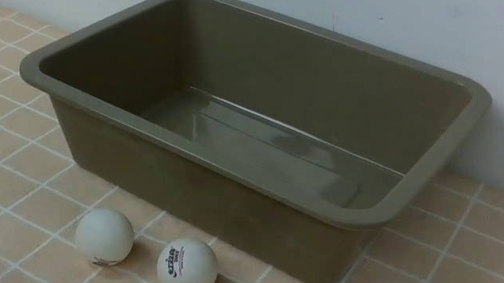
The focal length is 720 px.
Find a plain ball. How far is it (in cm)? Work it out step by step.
Position in the image: (104, 234)
Edge pixels: (83, 216), (126, 255)
Apparent size = sqrt((126 - 83)^2 + (255 - 216)^2) = 58 px
Real size ≈ 3.9 cm
Distance = focal length * real size / apparent size = 720 * 3.9 / 58 = 48.4 cm
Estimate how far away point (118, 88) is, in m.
0.63
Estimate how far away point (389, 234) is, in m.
0.55
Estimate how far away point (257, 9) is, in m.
0.64
